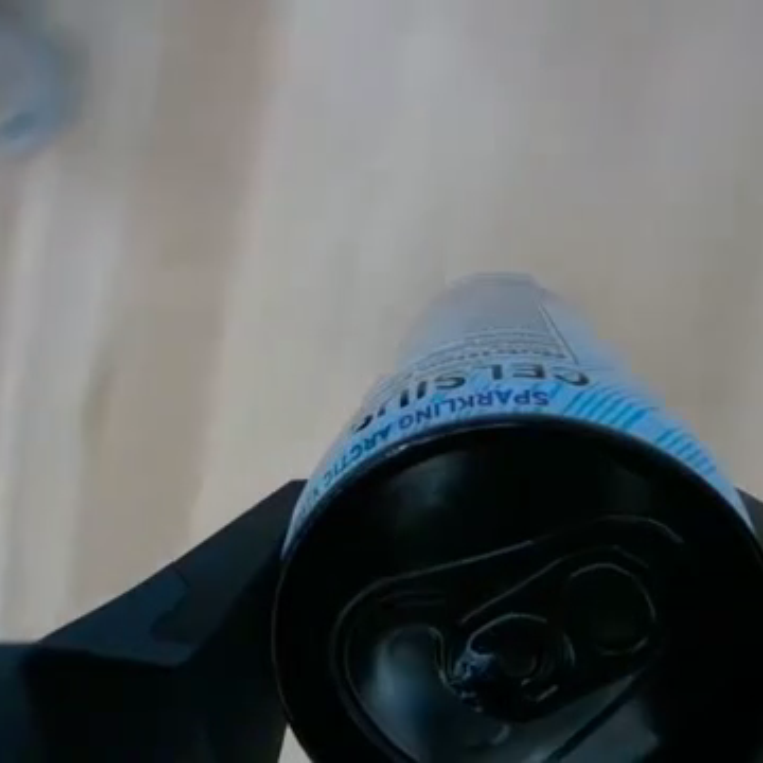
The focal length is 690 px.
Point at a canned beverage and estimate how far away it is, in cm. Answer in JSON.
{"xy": [528, 613], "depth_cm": 7.1}
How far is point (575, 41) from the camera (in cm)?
23.4
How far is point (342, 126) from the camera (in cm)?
24.9
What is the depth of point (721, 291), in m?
0.237
